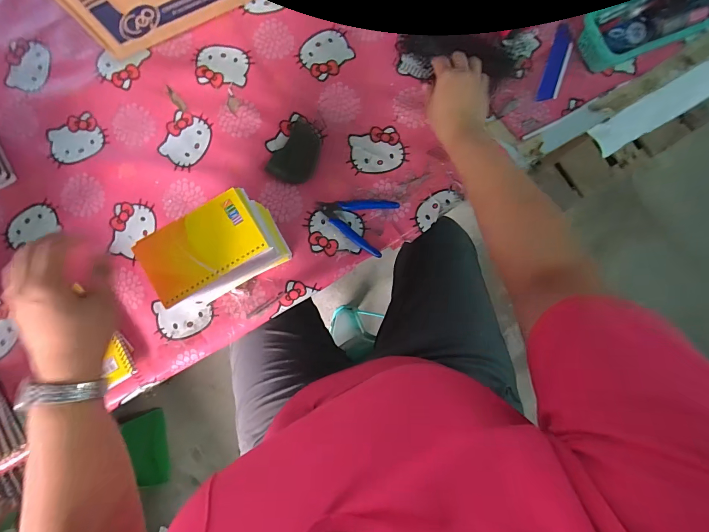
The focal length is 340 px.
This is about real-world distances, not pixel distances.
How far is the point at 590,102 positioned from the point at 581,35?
0.331 ft

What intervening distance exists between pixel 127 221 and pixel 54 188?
0.118 metres

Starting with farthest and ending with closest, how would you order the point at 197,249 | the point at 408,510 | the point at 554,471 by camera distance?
the point at 197,249
the point at 408,510
the point at 554,471

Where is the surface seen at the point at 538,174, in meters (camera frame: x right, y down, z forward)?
(0.592, -0.293, 1.071)

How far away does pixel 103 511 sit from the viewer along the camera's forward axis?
0.927 ft

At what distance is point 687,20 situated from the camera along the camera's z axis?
485mm

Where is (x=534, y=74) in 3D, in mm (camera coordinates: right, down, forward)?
(276, -293, 514)

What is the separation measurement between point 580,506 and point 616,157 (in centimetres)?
129.9

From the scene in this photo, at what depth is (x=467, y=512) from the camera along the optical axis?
16.5 centimetres

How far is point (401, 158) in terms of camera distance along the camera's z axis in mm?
513

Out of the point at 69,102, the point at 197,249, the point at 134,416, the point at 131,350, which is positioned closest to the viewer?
the point at 197,249

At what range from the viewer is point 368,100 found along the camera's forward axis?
1.715 ft

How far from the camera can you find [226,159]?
0.521 m

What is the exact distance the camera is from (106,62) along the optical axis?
0.532 m

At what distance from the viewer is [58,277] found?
297 mm

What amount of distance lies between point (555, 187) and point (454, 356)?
32.86 inches

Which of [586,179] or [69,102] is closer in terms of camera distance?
[69,102]

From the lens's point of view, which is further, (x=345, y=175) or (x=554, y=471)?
(x=345, y=175)

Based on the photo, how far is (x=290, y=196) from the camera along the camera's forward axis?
50.9 cm

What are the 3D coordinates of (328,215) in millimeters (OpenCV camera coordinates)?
(-38, -76, 505)

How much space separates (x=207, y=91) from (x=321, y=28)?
20.6cm

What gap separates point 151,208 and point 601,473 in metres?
0.581
